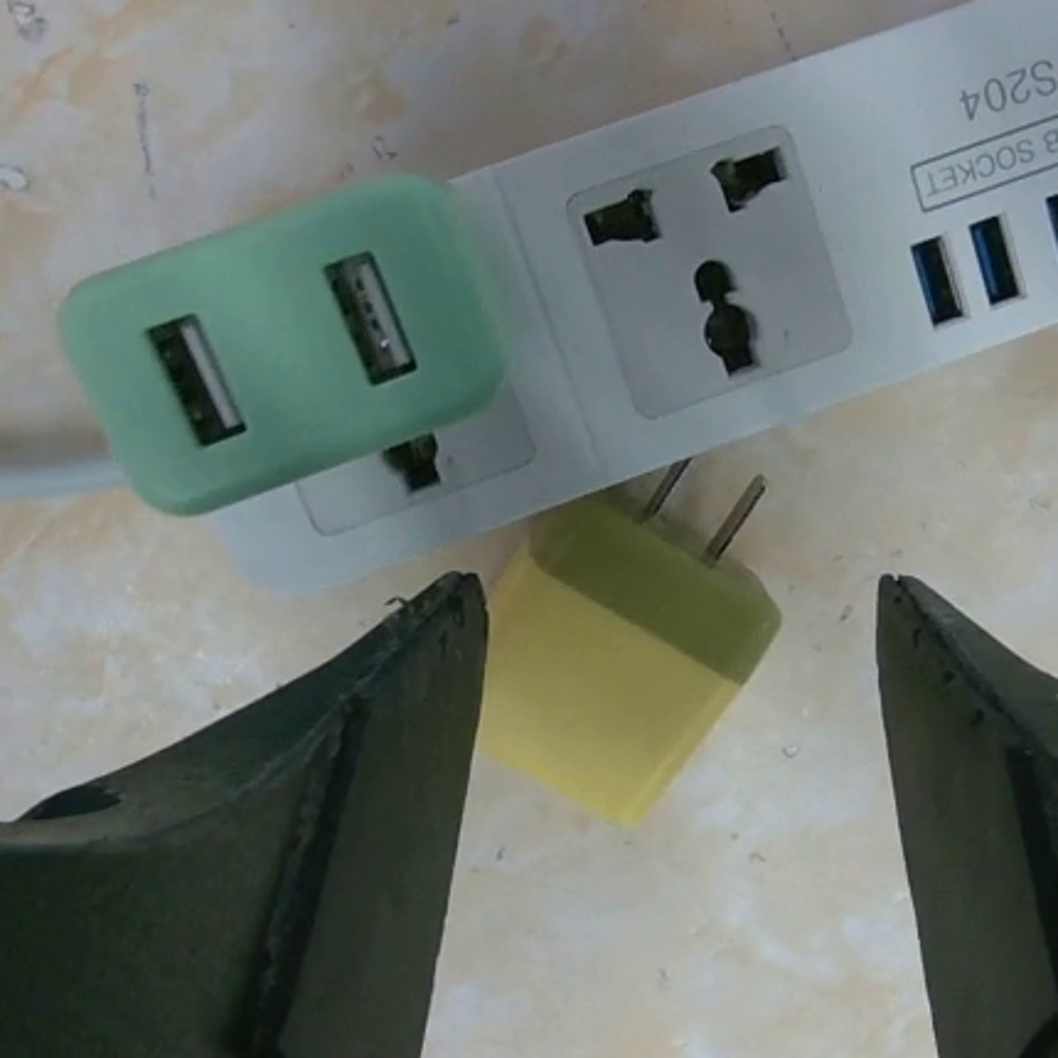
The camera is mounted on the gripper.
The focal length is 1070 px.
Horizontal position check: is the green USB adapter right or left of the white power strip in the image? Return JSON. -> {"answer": "left"}
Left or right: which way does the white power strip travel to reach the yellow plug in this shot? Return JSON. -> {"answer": "left"}
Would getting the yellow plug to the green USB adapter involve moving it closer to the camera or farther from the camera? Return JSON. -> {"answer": "closer"}
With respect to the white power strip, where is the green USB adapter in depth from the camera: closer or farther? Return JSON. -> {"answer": "closer"}
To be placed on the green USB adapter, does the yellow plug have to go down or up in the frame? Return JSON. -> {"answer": "up"}
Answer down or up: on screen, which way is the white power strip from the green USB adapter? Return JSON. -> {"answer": "up"}
